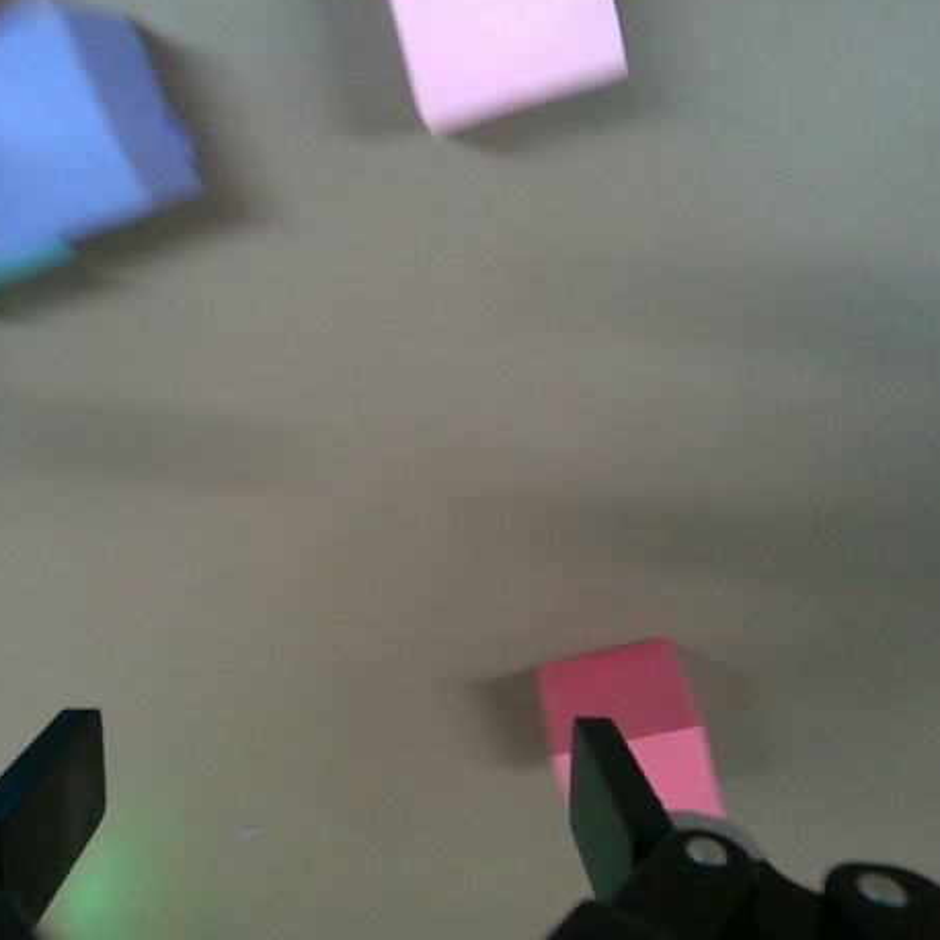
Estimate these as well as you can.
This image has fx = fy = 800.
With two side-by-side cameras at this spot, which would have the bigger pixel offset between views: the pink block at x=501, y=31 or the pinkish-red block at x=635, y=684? the pink block
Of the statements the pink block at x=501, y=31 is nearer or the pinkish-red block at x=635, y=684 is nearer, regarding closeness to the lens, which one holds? the pink block is nearer
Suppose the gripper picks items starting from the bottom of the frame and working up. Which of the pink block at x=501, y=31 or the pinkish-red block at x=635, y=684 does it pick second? the pink block
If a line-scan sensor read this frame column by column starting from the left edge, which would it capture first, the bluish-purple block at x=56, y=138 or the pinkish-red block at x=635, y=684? the bluish-purple block
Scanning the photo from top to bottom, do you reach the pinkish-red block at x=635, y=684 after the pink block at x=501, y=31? yes
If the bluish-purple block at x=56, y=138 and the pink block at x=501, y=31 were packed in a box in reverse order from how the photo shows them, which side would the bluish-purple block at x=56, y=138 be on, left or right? right
